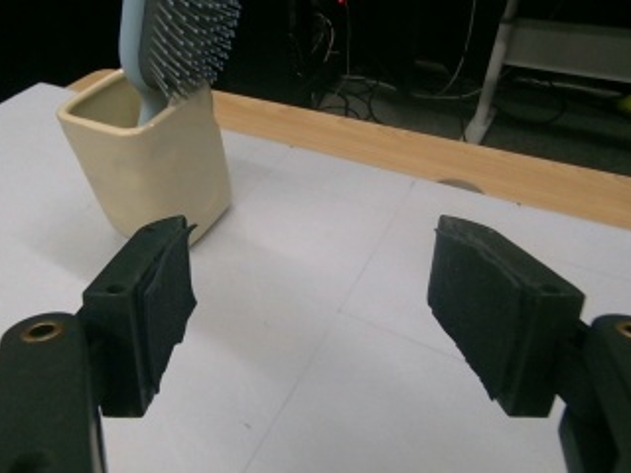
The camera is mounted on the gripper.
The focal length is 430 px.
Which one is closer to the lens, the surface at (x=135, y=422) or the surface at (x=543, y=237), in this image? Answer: the surface at (x=135, y=422)
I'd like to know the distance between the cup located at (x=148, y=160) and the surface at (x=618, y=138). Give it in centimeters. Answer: 177.3 centimeters
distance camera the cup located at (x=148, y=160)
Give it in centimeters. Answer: 24.9 centimeters
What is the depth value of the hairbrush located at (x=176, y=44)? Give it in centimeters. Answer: 23.0 centimeters
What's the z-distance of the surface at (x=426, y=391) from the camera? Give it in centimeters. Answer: 23.5 centimeters
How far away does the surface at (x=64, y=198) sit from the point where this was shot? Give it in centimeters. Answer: 36.6 centimeters
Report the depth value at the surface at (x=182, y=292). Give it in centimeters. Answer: 9.4 centimeters
